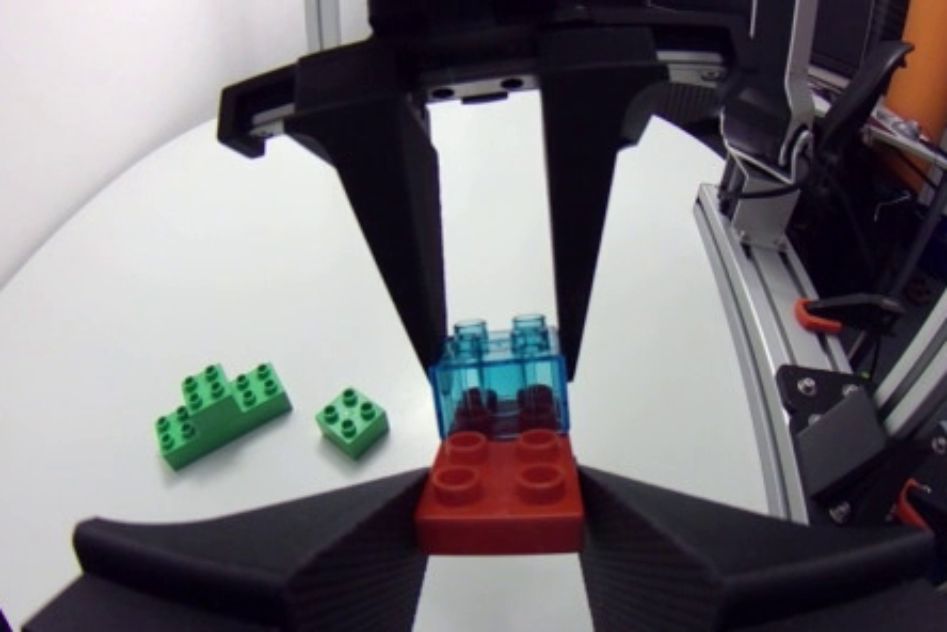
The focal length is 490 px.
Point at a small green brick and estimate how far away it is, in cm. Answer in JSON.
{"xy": [348, 419], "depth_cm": 27.0}
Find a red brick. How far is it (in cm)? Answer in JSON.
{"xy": [504, 490], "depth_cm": 9.3}
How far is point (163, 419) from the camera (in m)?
0.261
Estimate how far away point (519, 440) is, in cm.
10.5
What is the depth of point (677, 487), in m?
0.270
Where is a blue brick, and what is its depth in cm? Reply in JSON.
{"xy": [498, 381], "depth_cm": 11.8}
